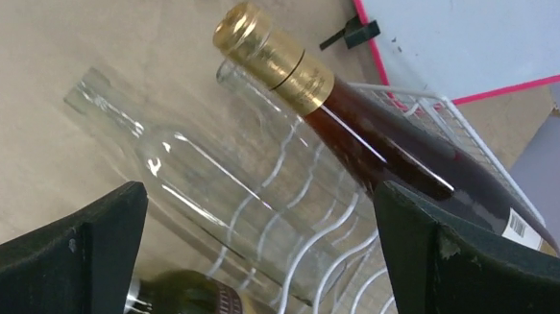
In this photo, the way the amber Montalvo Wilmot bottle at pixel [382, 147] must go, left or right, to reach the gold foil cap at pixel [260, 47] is left.
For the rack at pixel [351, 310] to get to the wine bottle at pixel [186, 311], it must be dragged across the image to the left.
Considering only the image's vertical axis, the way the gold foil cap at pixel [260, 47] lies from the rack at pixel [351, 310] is up.
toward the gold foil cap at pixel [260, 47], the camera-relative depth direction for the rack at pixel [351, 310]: closer
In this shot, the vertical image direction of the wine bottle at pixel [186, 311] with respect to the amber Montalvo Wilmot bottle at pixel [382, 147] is down.
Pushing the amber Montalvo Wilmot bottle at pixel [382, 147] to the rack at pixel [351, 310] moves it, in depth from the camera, farther
